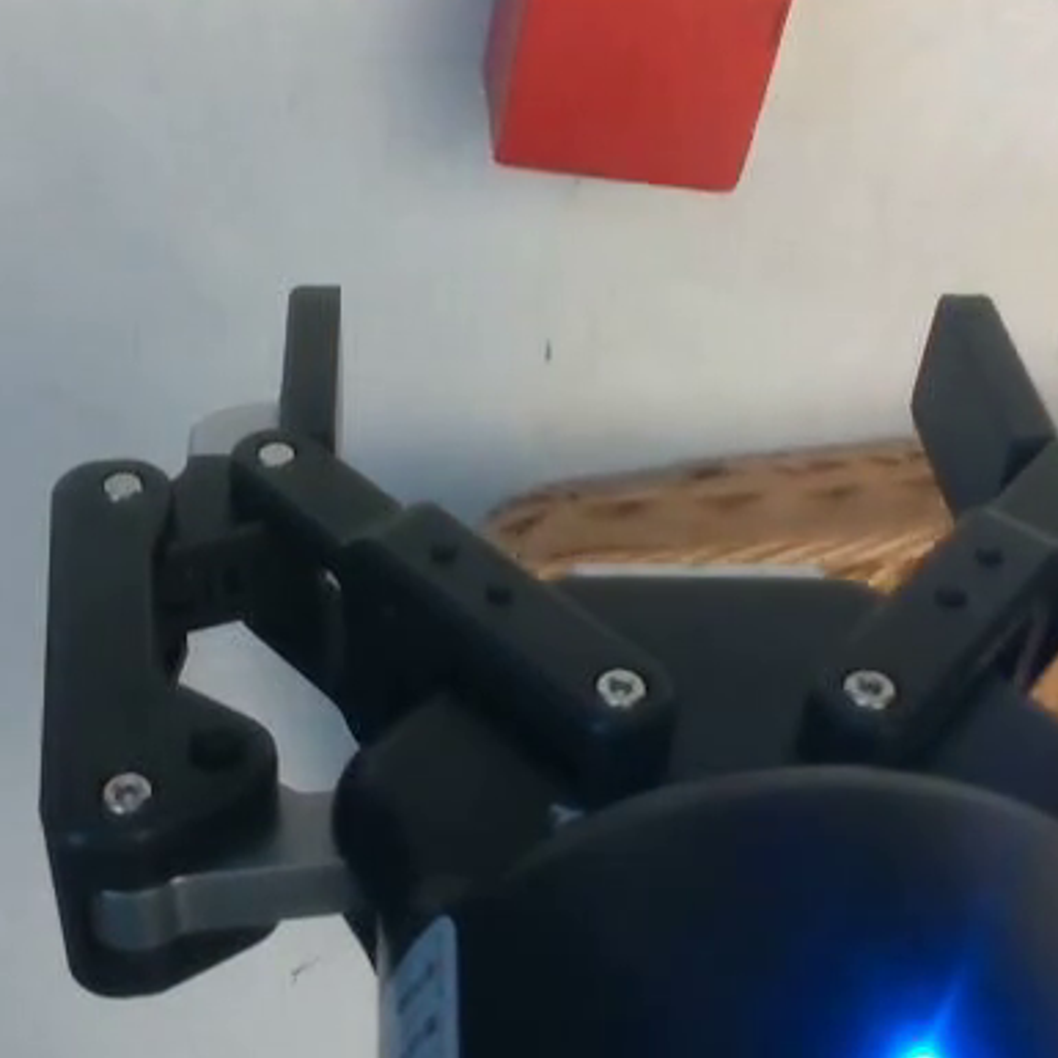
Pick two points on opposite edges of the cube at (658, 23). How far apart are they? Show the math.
Actual size: about 5.6 cm
Opposite edges: (496, 3), (780, 39)
Size in pixels = sqrt((780 - 496)^2 + (39 - 3)^2) = 286 px
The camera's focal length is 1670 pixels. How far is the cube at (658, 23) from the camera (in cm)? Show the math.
Depth = focal length * actual size / size in pixels = 1670 * 5.6 / 286 = 32.7 cm
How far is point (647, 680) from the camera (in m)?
0.136
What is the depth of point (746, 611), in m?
0.153
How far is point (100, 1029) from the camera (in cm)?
57.4
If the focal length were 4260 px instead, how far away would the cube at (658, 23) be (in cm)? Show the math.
Depth = focal length * actual size / size in pixels = 4260 * 5.6 / 286 = 83.4 cm
